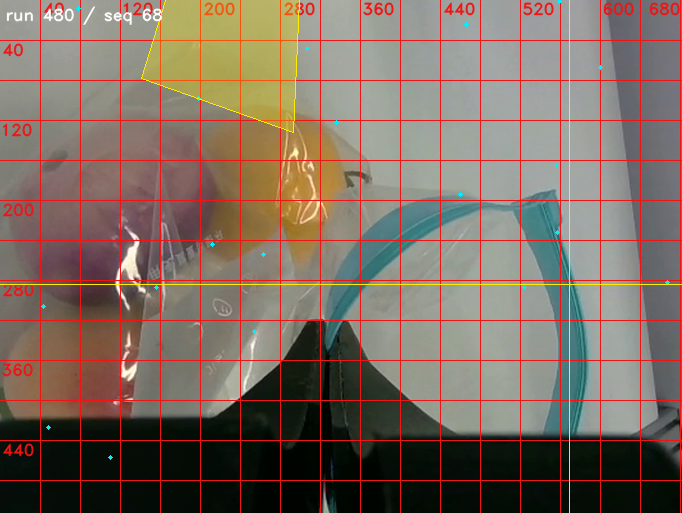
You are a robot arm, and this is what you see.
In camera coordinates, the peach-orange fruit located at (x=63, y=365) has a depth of 20 centimetres.
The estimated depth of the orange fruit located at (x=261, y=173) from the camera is 23 centimetres.
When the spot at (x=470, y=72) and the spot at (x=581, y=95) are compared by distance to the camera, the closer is the spot at (x=470, y=72).
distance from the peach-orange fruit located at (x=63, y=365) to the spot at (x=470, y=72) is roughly 37 centimetres
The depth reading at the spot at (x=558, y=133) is 51 centimetres.
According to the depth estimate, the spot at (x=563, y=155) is 51 centimetres from the camera.
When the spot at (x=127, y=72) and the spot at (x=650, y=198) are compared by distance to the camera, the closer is the spot at (x=127, y=72).
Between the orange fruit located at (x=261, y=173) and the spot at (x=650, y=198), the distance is 56 centimetres.
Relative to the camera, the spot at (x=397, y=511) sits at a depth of 3 centimetres.
